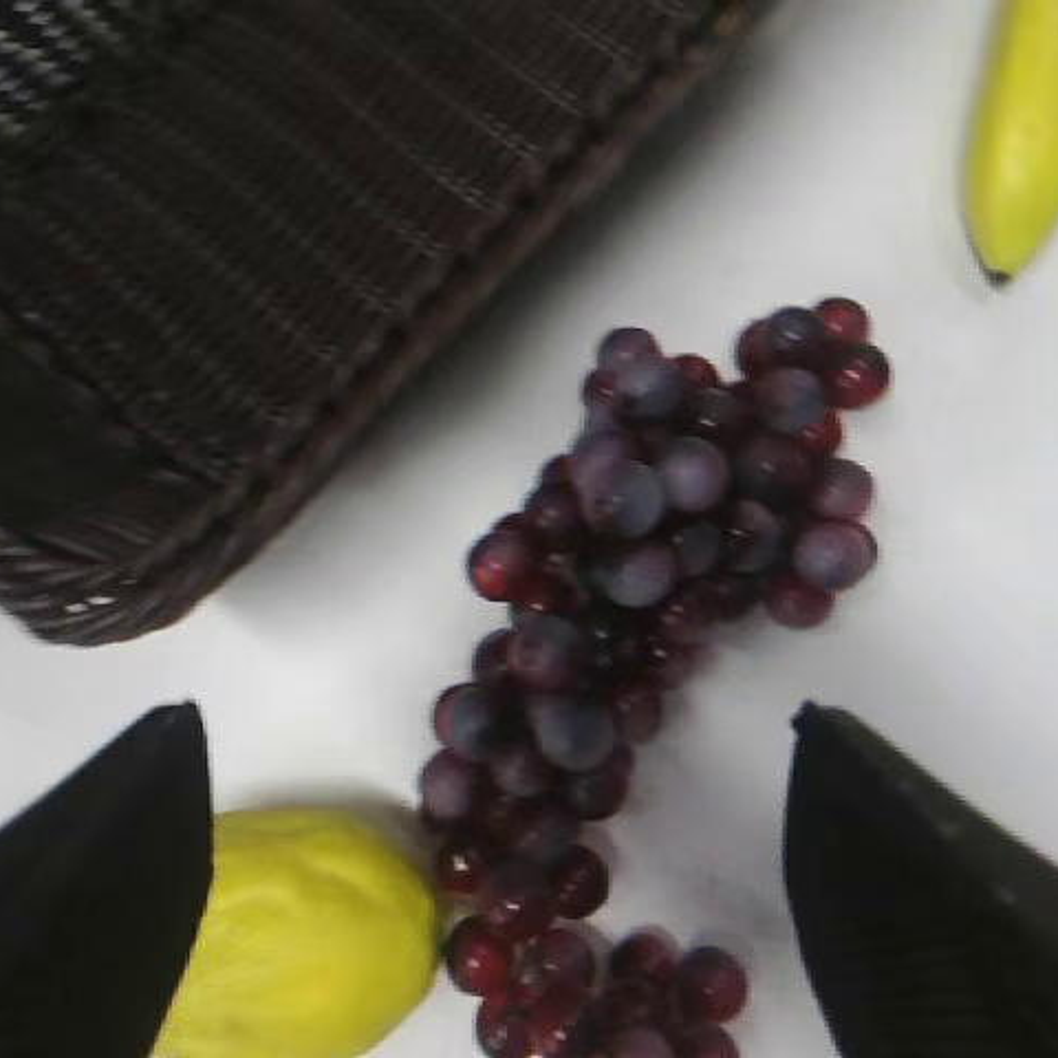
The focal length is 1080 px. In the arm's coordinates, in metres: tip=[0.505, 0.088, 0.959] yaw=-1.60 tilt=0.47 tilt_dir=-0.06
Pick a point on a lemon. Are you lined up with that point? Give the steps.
Lemon: at (311, 959)
Going straight down, the gripper lands at: (479, 694)
Offset right in the picture ≈ -0.035 m
Offset up in the picture ≈ -0.053 m
Picture right, in the arm's axes = (cos(yaw), sin(yaw)) = (cos(-1.60), sin(-1.60)) = (-0.029, -1.000)
Picture up, in the arm's axes = (-sin(yaw), cos(yaw)) = (1.000, -0.029)
Move = offset right * picture right + offset up * picture up = -0.035 * (-0.029, -1.000) + (-0.053) * (1.000, -0.029) = (-0.052, 0.037) m
New position = tip + move = (0.505, 0.088) + (-0.052, 0.037) = (0.453, 0.125) m
Length of the move = sqrt((-0.052)^2 + 0.037^2) = 0.064 m
Lined up (within 0.02 m)? 0.064 >= 0.02, so no
